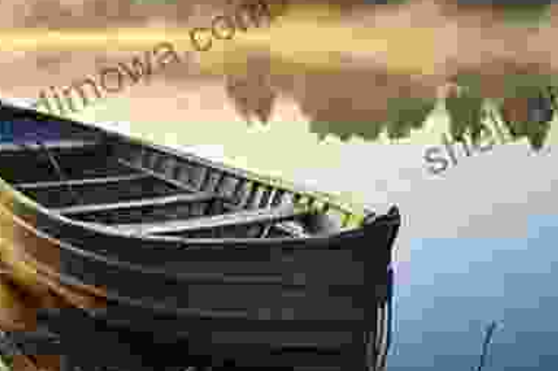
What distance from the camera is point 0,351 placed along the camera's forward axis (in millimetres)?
11246

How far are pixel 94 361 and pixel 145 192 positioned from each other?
14.5ft

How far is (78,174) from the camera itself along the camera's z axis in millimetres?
16251

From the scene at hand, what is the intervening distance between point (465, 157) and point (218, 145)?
32.2 feet

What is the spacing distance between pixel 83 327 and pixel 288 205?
10.4 feet

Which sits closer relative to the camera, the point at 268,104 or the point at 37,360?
the point at 37,360

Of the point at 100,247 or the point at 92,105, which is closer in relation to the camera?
the point at 100,247

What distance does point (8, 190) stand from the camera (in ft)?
41.1

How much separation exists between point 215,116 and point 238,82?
22299mm

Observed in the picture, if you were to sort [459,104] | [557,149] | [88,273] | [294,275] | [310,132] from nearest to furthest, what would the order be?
[294,275] < [88,273] < [557,149] < [310,132] < [459,104]

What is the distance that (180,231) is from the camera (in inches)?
422

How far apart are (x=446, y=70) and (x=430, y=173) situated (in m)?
44.3

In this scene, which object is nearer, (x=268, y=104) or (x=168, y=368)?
(x=168, y=368)

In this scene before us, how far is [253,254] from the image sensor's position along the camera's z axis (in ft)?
30.1

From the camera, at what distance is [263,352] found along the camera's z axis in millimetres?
9456

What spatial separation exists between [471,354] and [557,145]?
73.8 feet

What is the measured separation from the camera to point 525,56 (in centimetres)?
7022

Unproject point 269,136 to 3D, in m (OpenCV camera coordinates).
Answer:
(-0.39, -2.08, 36.79)

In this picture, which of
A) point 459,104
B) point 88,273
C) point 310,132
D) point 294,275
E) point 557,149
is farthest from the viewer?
point 459,104

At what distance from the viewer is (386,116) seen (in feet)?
142

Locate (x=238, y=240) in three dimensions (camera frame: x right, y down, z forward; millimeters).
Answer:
(-424, 583, 9230)

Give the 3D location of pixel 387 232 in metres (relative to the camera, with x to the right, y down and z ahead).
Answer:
(1.17, 0.51, 9.23)

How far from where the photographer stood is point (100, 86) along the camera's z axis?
56524mm
